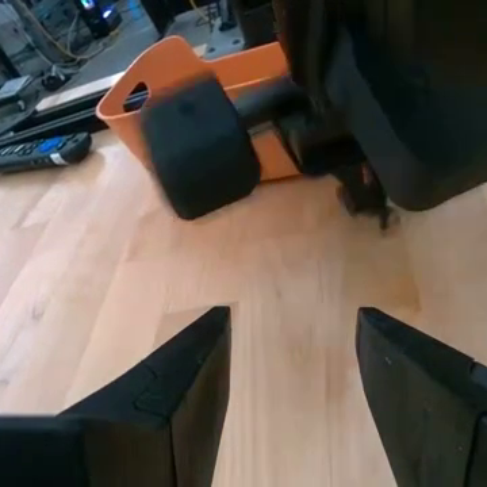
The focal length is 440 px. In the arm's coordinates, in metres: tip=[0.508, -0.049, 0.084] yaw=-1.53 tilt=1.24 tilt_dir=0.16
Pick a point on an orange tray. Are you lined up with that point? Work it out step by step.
Orange tray: pixel (165, 68)
Spot straight below the gripper: (366, 466)
Offset right in the picture ≈ -0.101 m
Offset up in the picture ≈ 0.309 m
Picture right, in the arm's axes = (cos(yaw), sin(yaw)) = (cos(-1.53), sin(-1.53)) = (0.041, -0.999)
Picture up, in the arm's axes = (-sin(yaw), cos(yaw)) = (0.999, 0.041)
Move = offset right · picture right + offset up · picture up = -0.101 · (0.041, -0.999) + 0.309 · (0.999, 0.041) = (0.305, 0.114) m
Goal = tip + move = (0.508, -0.049) + (0.305, 0.114) = (0.813, 0.065) m
Length of the move = √(0.305² + 0.114²) = 0.326 m
Lined up (within 0.02 m)? 0.326 ≥ 0.02, so no
